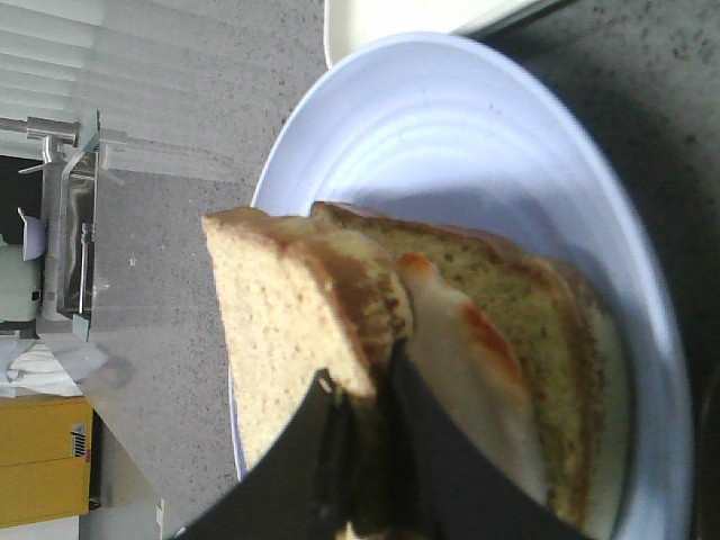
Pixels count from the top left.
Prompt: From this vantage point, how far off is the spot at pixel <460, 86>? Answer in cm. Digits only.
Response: 16.0

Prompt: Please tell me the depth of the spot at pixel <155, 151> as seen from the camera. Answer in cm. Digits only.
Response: 50.7

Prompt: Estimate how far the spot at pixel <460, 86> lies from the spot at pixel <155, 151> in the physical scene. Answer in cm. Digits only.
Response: 41.3

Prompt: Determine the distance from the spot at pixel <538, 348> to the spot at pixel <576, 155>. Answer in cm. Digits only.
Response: 4.9

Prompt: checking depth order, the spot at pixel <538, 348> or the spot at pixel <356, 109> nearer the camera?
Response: spot at pixel <538, 348>

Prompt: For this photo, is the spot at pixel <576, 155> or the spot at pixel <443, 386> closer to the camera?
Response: spot at pixel <443, 386>

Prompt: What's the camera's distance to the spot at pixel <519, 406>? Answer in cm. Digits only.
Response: 11.0

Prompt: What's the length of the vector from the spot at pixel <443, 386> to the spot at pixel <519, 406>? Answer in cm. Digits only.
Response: 1.6

